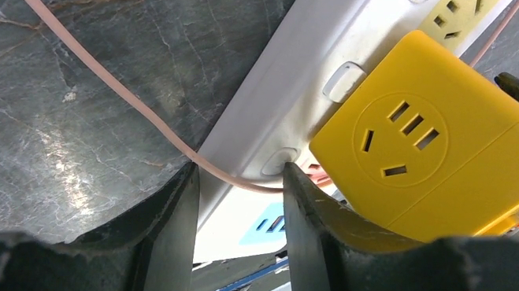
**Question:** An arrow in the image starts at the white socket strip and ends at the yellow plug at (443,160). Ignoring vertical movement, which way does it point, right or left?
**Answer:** right

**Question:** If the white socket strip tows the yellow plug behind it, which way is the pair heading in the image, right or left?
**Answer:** left

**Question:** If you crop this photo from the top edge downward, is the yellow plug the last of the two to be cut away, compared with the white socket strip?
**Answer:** yes

